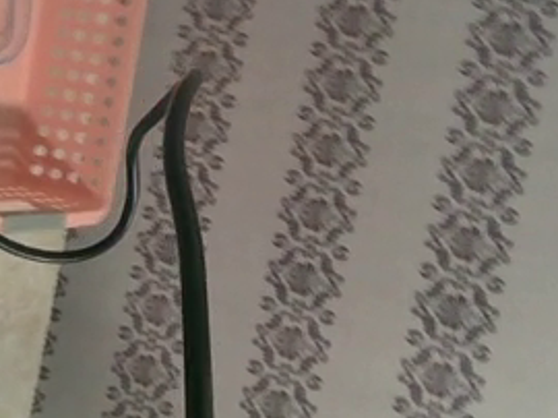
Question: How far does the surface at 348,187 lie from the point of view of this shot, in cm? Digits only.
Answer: 74.5

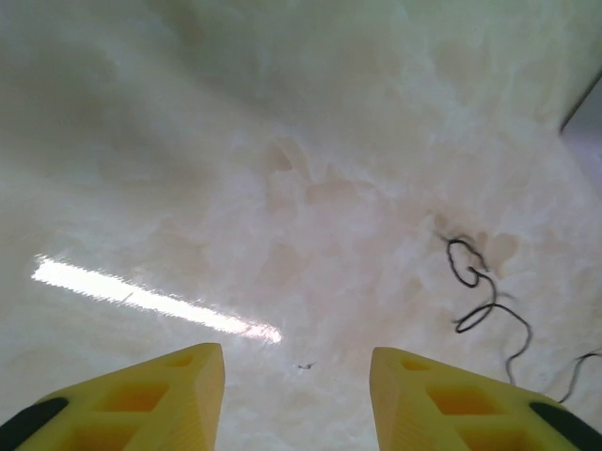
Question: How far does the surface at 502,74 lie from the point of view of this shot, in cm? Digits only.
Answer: 17.2

